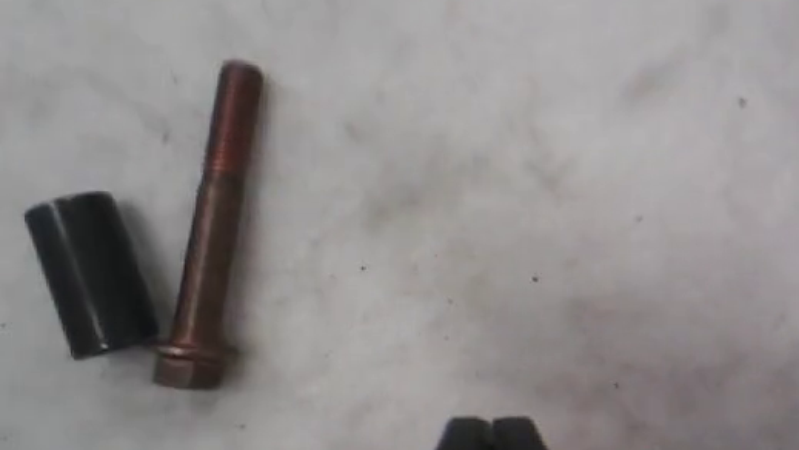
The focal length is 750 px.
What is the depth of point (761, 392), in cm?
18.5
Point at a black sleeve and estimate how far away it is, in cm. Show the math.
Position in the image: (91, 275)
Endpoints: (66, 198), (118, 349)
Apparent size = sqrt((118 - 66)**2 + (349 - 198)**2) = 160 px
Real size ~ 3.5 cm
Depth = focal length * real size / apparent size = 750 * 3.5 / 160 = 16.4 cm
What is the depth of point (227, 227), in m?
0.17
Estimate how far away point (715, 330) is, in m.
0.18
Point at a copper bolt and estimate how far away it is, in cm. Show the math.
Position in the image: (208, 222)
Endpoints: (187, 389), (258, 70)
Apparent size = sqrt((258 - 187)**2 + (389 - 70)**2) = 327 px
Real size ~ 7.5 cm
Depth = focal length * real size / apparent size = 750 * 7.5 / 327 = 17.2 cm
